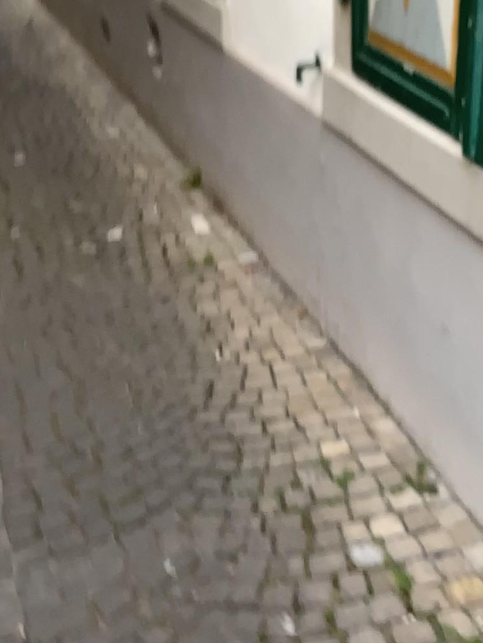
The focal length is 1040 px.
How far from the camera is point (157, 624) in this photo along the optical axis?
2.19 metres

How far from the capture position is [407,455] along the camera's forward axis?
2615 millimetres

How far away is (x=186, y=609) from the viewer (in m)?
2.22

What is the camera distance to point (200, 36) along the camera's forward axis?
4.38m

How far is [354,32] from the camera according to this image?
2.65 metres

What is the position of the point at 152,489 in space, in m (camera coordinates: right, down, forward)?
(-0.22, 0.42, 2.63)

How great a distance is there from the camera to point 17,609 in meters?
2.27

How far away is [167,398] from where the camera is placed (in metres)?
3.03

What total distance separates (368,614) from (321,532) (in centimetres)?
30

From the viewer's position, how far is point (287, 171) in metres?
3.46

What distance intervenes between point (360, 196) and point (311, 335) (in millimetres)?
623

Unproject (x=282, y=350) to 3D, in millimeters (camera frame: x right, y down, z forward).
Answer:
(128, 89, 3227)

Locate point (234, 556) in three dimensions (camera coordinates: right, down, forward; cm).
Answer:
(-1, 53, 236)

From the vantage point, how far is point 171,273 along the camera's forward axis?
3913 millimetres
